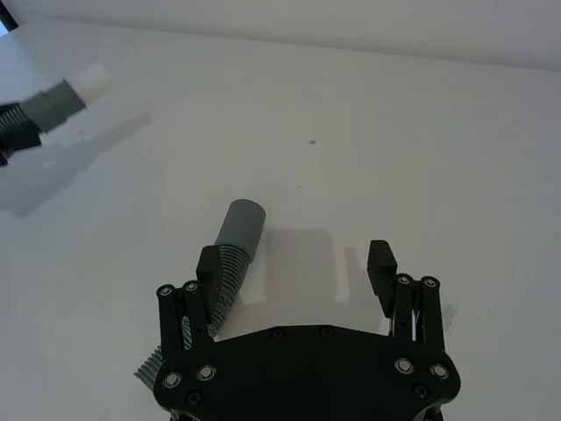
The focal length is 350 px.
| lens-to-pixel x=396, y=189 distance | 254 mm. |
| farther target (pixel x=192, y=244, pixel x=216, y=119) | Pixel x=216, y=119. |
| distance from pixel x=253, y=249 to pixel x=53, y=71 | 424 mm. |
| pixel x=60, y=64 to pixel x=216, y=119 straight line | 299 mm. |
